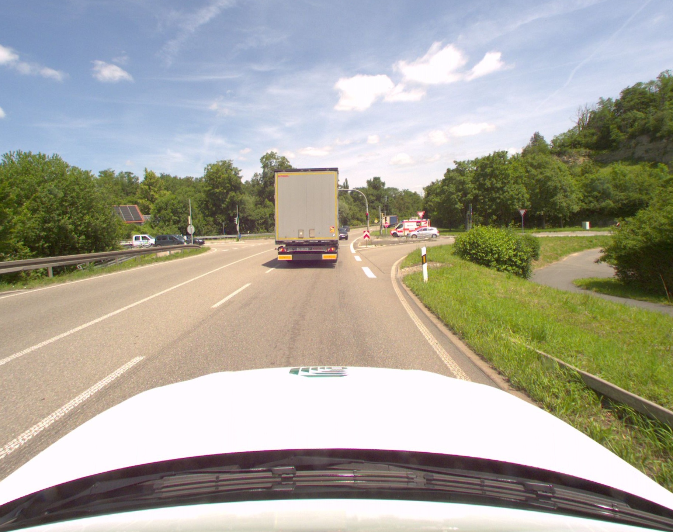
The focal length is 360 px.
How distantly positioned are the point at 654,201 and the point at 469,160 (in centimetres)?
4805

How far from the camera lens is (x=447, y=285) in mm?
9328

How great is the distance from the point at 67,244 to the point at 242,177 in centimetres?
4852

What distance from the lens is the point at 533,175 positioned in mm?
58013

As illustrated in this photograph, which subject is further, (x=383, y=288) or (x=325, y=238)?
(x=325, y=238)

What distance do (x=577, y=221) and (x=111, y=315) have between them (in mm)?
82105

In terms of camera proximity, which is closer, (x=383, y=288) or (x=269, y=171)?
(x=383, y=288)

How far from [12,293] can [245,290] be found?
6039 millimetres

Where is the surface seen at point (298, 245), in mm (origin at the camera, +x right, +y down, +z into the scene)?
(-1857, -995, 16747)

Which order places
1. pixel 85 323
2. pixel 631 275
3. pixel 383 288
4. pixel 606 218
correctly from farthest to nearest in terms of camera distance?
pixel 606 218
pixel 631 275
pixel 383 288
pixel 85 323

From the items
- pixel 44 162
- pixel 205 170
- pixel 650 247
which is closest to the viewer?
pixel 650 247

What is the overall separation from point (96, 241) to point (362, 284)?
930 inches

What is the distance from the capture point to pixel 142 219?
72.5m

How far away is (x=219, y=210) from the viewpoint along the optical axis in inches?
2539

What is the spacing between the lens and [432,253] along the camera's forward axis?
18158mm

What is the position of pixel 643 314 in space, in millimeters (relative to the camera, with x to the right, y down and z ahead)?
(6155, 930, 7799)

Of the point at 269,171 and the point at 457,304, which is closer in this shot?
the point at 457,304

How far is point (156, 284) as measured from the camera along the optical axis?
10.4 m

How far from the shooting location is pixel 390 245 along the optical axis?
31.8m

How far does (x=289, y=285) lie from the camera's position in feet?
32.9

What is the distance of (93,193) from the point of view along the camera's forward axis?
77.7 feet

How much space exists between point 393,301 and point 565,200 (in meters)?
60.3

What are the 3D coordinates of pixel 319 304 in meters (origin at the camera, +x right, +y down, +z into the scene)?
(-0.39, 0.77, 7.52)
